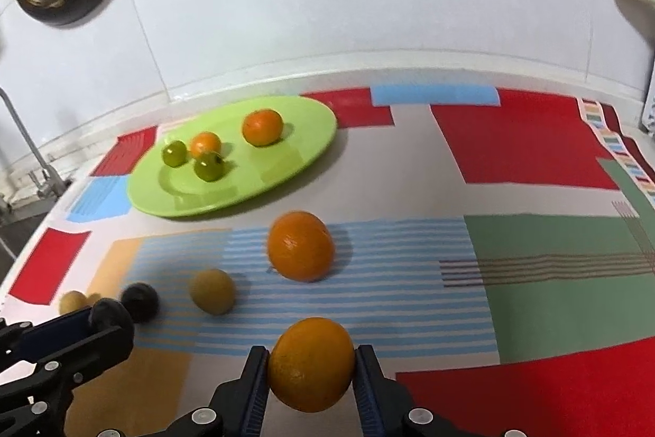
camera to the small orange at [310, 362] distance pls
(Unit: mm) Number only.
101

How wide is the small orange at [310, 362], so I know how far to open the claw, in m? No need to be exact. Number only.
0.03

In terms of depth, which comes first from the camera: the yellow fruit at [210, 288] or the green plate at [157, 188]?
yellow fruit

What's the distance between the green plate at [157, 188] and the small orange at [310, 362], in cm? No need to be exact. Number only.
26

